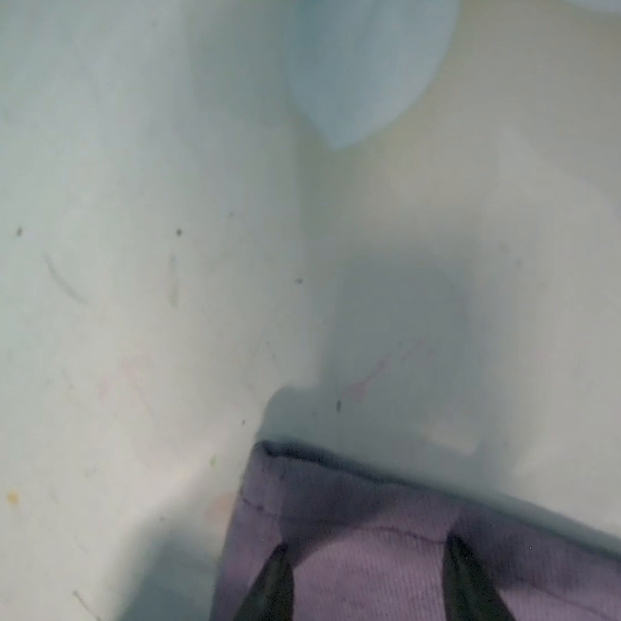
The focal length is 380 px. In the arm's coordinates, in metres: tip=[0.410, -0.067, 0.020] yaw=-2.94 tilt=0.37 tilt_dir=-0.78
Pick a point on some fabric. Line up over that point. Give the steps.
Fabric: pixel (362, 530)
Where the gripper would land: (362, 539)
Gap right in the picture: about 0.001 m
Gap up in the picture: about 0.003 m
Picture right, in the arm's axes = (cos(yaw), sin(yaw)) = (cos(-2.94), sin(-2.94)) = (-0.980, -0.200)
Picture up, in the arm's axes = (-sin(yaw), cos(yaw)) = (0.200, -0.980)
Move = gap right * picture right + gap up * picture up = 0.001 * (-0.980, -0.200) + 0.003 * (0.200, -0.980) = (0.000, -0.003) m
Target = tip + move = (0.410, -0.067) + (0.000, -0.003) = (0.410, -0.070) m
Distance to move = sqrt(0.000^2 + (-0.003)^2) = 0.003 m
Lined up already (within 0.02 m)? 0.003 < 0.02, so yes
